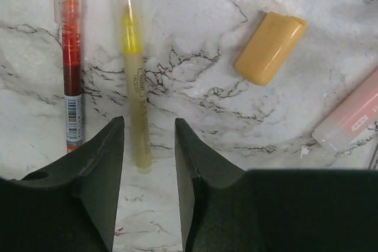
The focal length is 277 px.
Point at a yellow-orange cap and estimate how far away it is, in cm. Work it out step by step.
Location: (270, 48)
Edge pixels: (248, 79), (290, 16)
Apparent size = sqrt((290 - 248)**2 + (79 - 16)**2) = 76 px
Real size ~ 4.1 cm
Distance from the camera = focal length * real size / apparent size = 277 * 4.1 / 76 = 14.9 cm
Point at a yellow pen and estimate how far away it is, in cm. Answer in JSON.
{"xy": [133, 79], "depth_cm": 16.2}
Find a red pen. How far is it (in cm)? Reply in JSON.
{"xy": [69, 58], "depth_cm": 15.3}
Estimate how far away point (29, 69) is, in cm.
16.1
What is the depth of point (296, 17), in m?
0.161
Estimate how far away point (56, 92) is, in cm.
16.7
